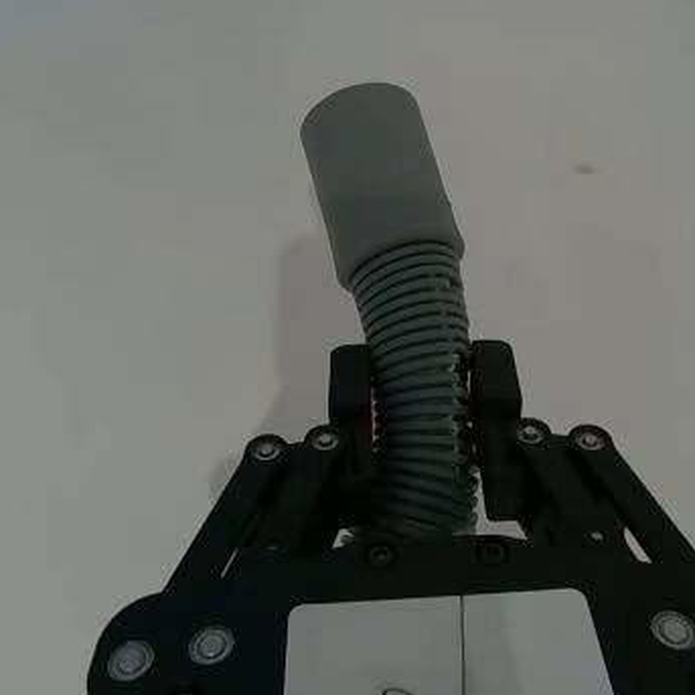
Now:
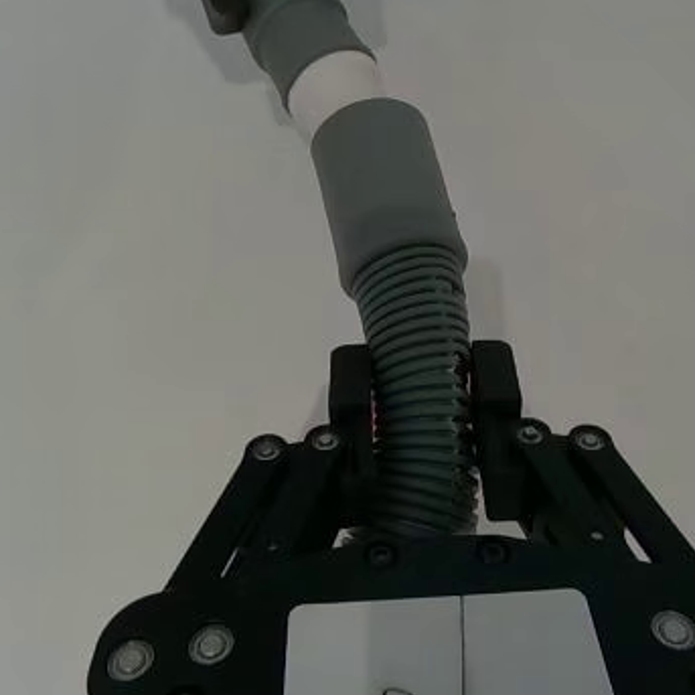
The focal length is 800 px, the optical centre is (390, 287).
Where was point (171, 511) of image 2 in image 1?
out of view
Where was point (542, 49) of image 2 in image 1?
out of view
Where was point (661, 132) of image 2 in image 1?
out of view
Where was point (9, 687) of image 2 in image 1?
out of view
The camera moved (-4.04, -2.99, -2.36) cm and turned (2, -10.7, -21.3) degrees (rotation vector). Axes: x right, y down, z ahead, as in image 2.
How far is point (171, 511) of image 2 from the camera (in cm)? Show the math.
Same point in image 1: out of view, so can't triangulate
Estimated depth ≈ 23.5 cm
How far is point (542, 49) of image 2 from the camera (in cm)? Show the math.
Same point in image 1: out of view, so can't triangulate
Estimated depth ≈ 34.6 cm
